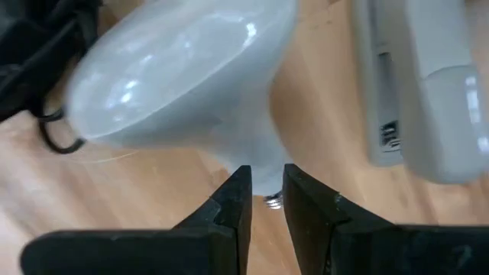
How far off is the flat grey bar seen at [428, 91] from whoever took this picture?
about 11 cm

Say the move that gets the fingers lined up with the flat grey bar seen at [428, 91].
7 cm right and 4 cm up

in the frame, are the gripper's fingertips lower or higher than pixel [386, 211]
higher

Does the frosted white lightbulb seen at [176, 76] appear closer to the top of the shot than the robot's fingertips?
yes

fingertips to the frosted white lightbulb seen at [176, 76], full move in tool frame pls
4 cm left, 4 cm up and 0 cm back

